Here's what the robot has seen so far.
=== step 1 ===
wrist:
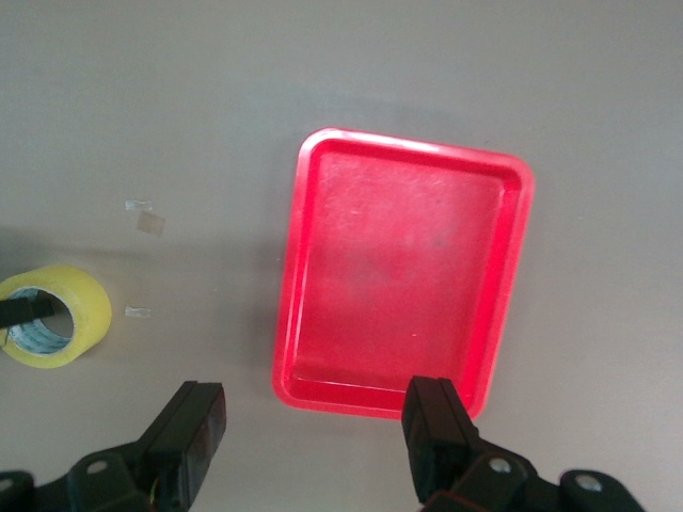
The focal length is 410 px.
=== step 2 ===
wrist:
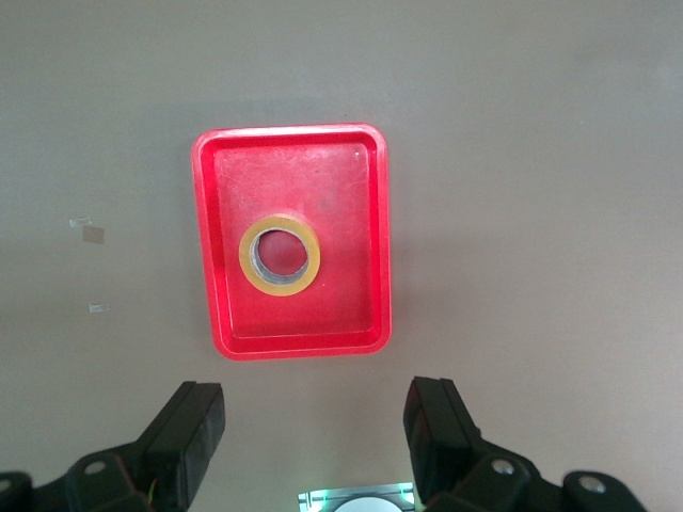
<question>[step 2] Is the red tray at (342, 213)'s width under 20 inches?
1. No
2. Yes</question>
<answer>2</answer>
